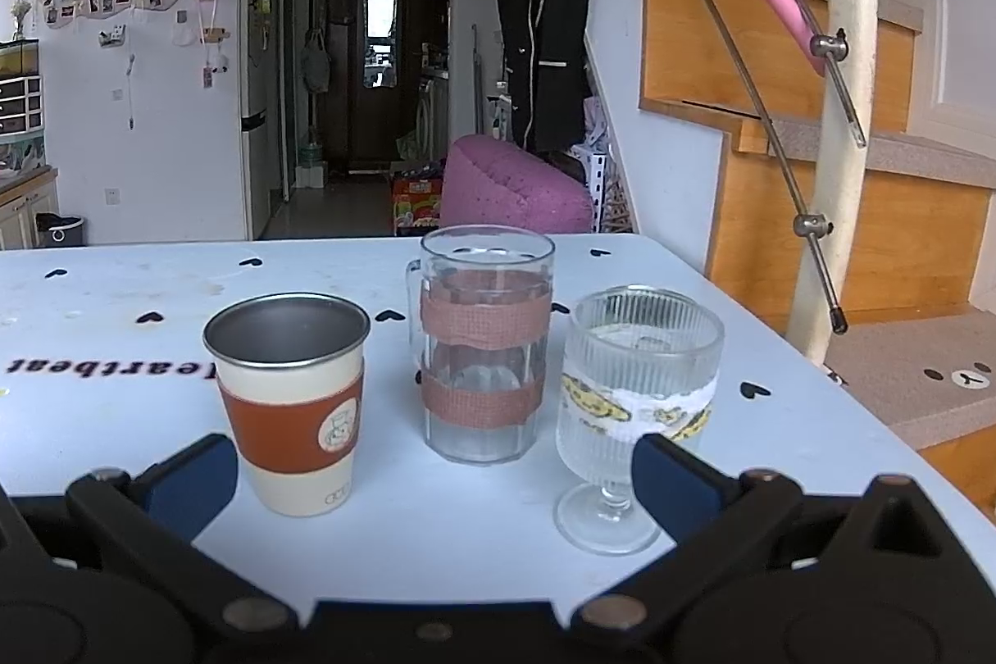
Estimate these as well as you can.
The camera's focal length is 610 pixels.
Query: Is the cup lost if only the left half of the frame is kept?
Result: no
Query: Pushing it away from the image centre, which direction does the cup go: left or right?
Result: left
